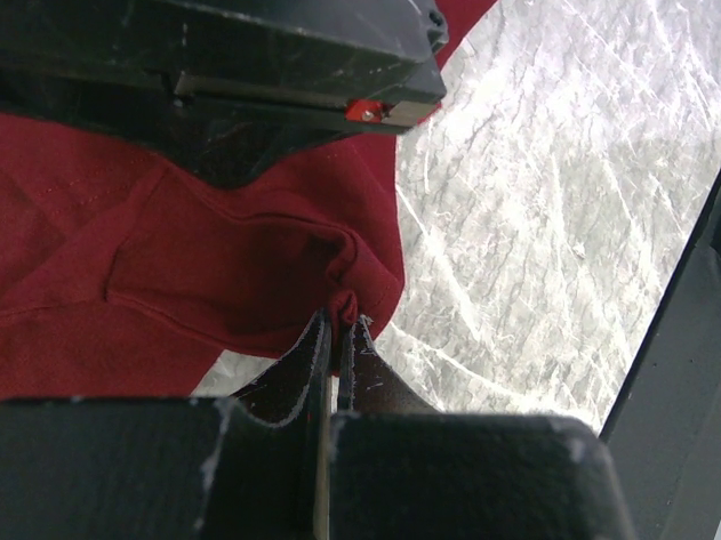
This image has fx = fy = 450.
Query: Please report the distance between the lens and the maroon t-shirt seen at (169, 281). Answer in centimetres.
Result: Its depth is about 15.6cm.
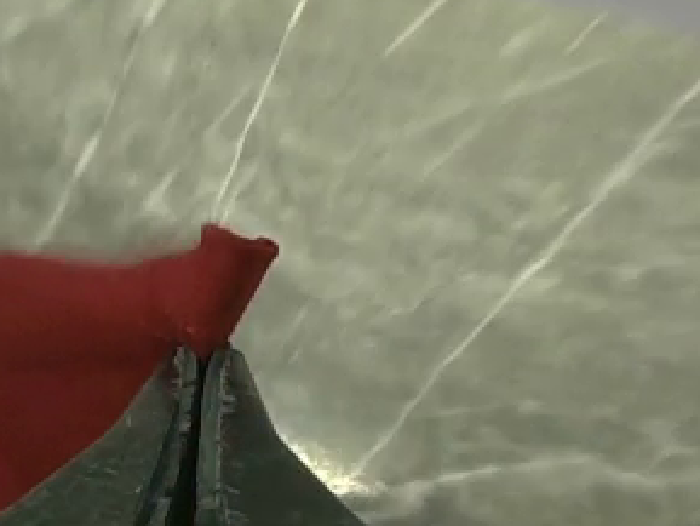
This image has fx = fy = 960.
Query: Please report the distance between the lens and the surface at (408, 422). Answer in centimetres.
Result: Its depth is about 45.5cm.
